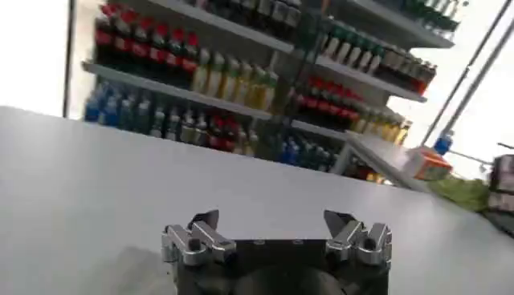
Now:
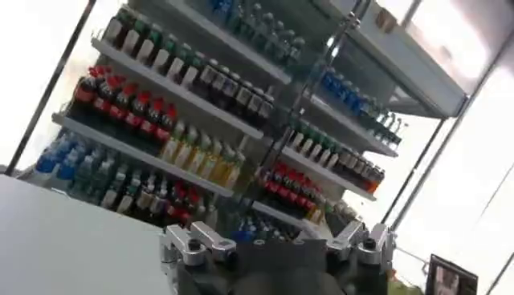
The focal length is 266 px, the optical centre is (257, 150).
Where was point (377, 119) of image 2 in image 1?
[427, 4]
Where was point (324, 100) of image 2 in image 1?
out of view
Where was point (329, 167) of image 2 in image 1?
[371, 72]
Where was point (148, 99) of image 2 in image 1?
[167, 29]
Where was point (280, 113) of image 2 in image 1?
[309, 18]
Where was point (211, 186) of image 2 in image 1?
[248, 111]
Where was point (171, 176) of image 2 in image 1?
[207, 107]
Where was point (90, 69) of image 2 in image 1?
[101, 8]
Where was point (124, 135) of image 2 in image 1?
[153, 72]
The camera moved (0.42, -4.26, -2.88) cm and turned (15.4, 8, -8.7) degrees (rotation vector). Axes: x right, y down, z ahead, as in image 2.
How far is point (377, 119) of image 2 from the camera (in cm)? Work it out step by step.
In image 1: (427, 4)
Lens distortion: small
With the camera's turn undone = (427, 4) rotated by (-15.4, -8, 8.7) degrees = (379, 113)
Disparity in y = 113 - 119 = -6 px, too small to triangulate
Estimated depth ~ 176.1 cm
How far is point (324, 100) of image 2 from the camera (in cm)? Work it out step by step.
In image 1: out of view, so can't triangulate
Estimated depth ~ 161.2 cm
